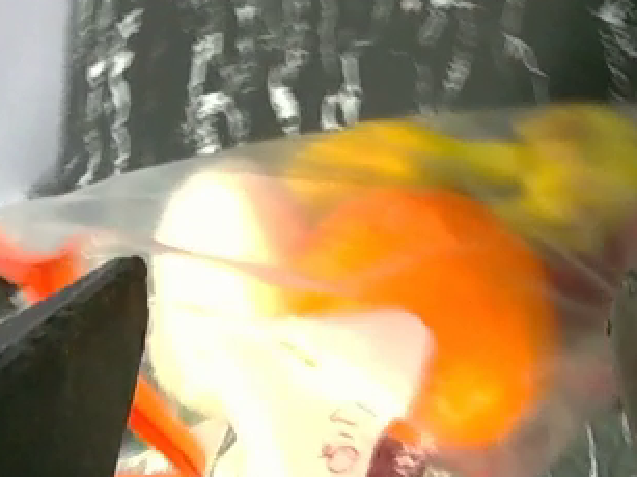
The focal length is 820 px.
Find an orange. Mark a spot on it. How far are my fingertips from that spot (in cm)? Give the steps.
Where the fingertips would meet: pixel (369, 282), depth: about 14.9 cm
Orange: pixel (424, 251), depth: about 21.5 cm
Forward = object depth - fingertip depth = 21.5 - 14.9 = 6.6 cm
Right of the fingertips: about 1.4 cm
Down from the fingertips: about 0.0 cm
Total distance = sqrt(forward^2 + right^2 + down^2) = sqrt(6.6^2 + 1.4^2 + 0.0^2) = 6.7 cm
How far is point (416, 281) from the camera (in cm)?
20.8
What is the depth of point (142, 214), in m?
0.222
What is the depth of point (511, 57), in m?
0.380
